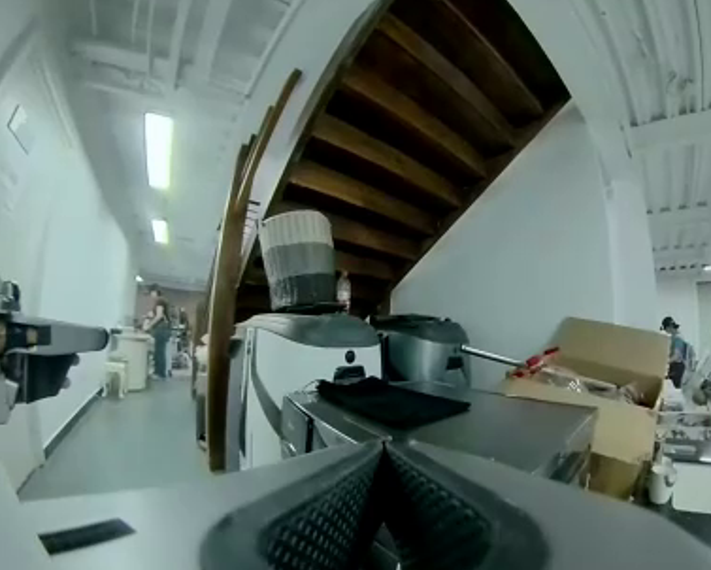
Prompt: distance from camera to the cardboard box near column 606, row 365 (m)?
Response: 1.044 metres

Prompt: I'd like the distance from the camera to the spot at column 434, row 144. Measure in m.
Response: 1.524 metres

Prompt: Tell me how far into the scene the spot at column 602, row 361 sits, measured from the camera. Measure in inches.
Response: 42.0 inches

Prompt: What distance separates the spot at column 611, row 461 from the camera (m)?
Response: 0.491 metres

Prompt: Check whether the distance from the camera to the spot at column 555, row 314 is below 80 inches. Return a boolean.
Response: true

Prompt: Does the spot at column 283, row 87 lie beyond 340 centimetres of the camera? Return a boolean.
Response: false

